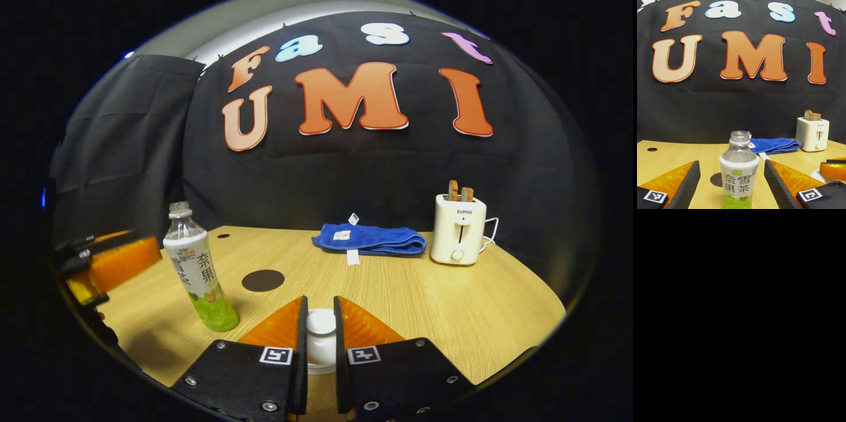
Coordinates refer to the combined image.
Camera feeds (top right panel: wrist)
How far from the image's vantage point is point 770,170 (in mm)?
114

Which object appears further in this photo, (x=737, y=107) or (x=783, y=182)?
(x=737, y=107)

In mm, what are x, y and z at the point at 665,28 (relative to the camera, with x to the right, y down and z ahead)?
(-447, -526, 575)

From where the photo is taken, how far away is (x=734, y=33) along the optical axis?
23.87 inches

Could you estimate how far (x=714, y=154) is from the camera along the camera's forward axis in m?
0.52

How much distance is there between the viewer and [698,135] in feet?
2.04

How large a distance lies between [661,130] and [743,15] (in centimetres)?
87.2

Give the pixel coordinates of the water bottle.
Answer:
(738, 180)

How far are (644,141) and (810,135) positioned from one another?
0.84 m

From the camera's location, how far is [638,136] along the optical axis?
56.7 centimetres

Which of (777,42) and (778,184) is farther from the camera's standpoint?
(777,42)

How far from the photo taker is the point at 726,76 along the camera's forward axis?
0.61 m

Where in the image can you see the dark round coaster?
(715, 179)

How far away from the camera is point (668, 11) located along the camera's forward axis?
1.866 feet

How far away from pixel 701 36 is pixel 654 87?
0.40 metres

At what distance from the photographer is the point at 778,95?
662mm

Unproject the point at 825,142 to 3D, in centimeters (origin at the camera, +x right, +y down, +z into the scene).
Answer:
(39.0, 19.5, 50.0)

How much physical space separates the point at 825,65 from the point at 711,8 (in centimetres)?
82.1
